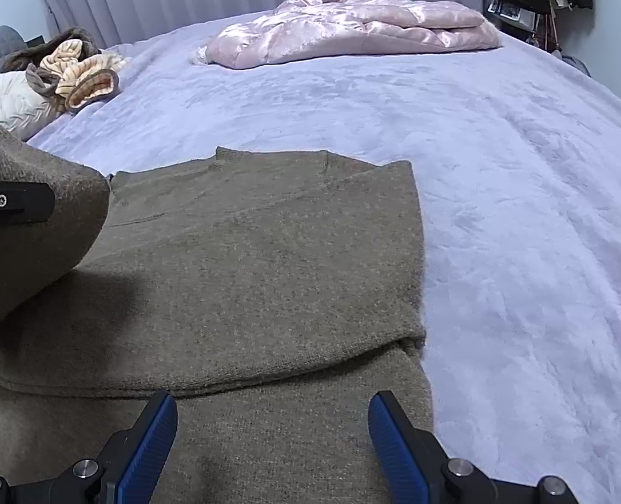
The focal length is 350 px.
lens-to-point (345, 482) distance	11.8 cm
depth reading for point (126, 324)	19.2 cm
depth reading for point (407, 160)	26.4 cm
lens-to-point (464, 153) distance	29.6 cm
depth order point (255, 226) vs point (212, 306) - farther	Point (255, 226)
